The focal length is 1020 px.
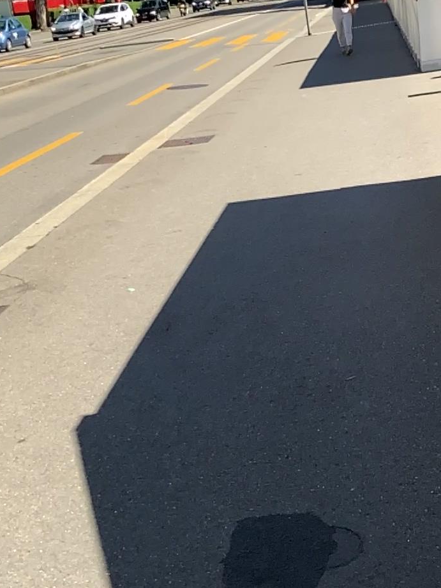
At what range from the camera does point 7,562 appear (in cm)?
285

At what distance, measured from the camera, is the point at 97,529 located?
9.61ft

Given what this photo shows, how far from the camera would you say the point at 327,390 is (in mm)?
3630

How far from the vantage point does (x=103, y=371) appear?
15.5 ft

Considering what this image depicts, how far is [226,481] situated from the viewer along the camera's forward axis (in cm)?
308

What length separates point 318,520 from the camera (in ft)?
9.12

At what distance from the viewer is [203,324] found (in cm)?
453

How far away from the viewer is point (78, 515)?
120 inches
